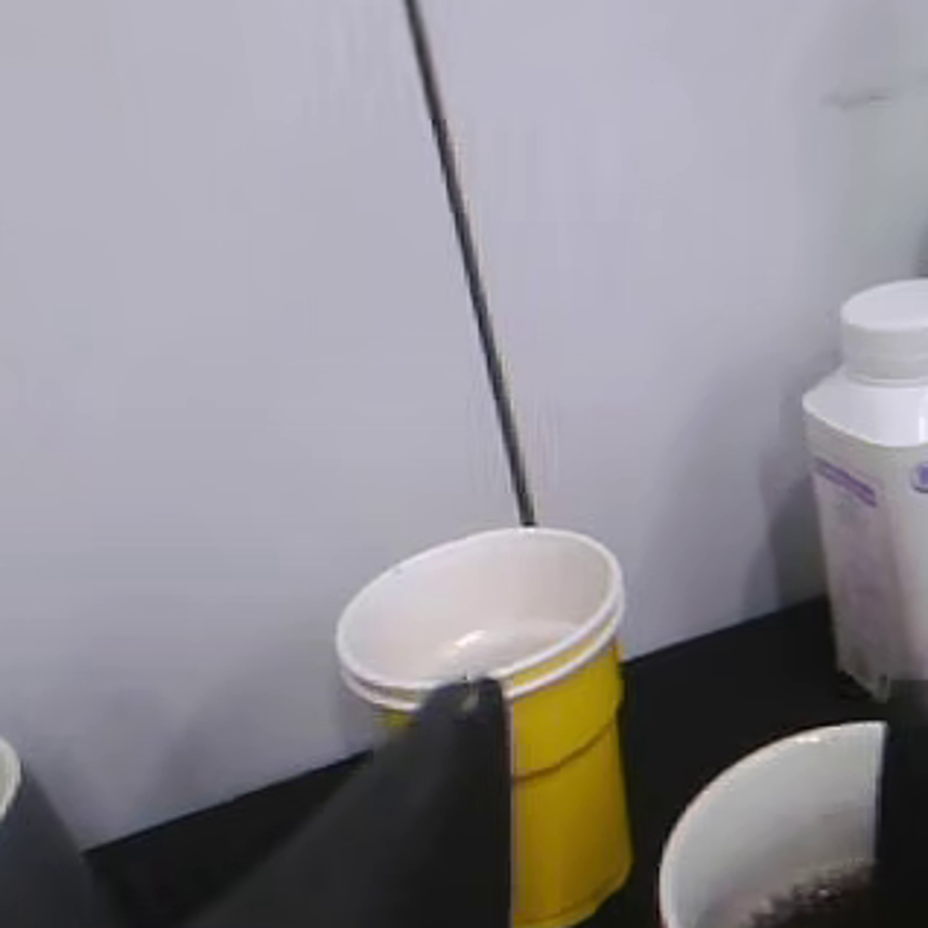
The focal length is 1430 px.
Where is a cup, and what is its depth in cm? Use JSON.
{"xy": [509, 605], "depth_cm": 38.8}
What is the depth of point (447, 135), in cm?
40.7
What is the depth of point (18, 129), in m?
0.37
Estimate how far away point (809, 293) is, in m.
0.46
